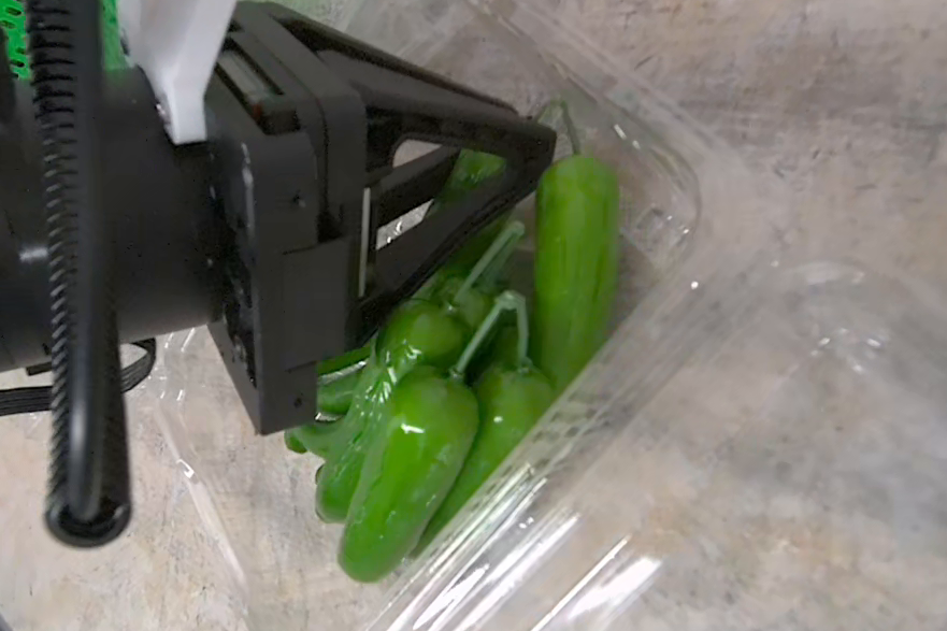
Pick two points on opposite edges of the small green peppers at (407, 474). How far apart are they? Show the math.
Real size ≈ 7.3 cm
Endpoints: (358, 580), (474, 334)
Size in pixels = √((474 - 358)² + (580 - 334)²) = 272 px
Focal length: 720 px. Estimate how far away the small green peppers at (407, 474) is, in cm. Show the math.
Distance = focal length × real size / size in pixels = 720 × 7.3 / 272 = 19.3 cm
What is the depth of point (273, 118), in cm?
13.2
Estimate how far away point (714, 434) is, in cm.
18.6
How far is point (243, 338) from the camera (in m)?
0.15
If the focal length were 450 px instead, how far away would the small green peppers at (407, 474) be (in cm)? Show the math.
Distance = focal length × real size / size in pixels = 450 × 7.3 / 272 = 12.1 cm
